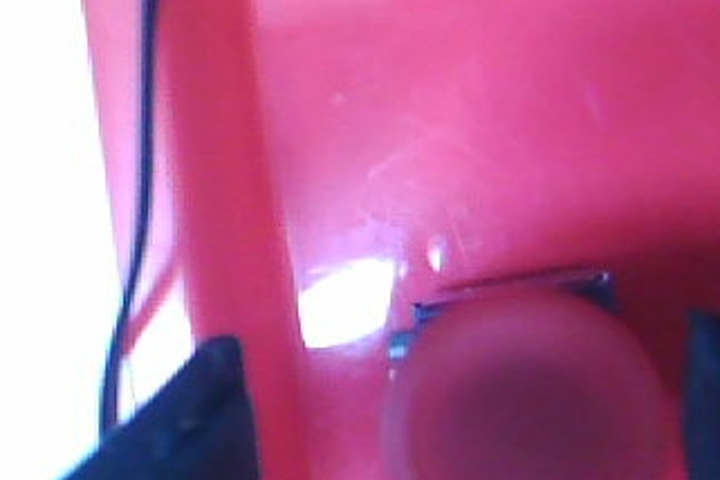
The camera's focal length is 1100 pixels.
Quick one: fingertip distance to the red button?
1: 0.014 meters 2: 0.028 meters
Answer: 2
